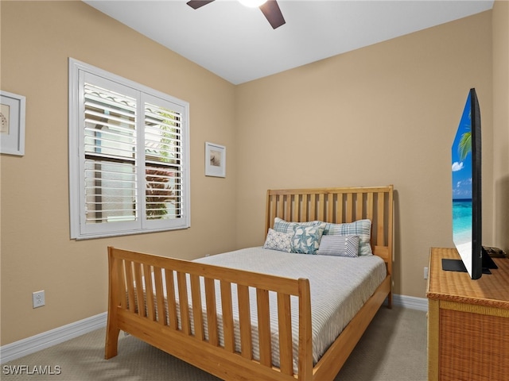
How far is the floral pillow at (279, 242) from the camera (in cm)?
304.9
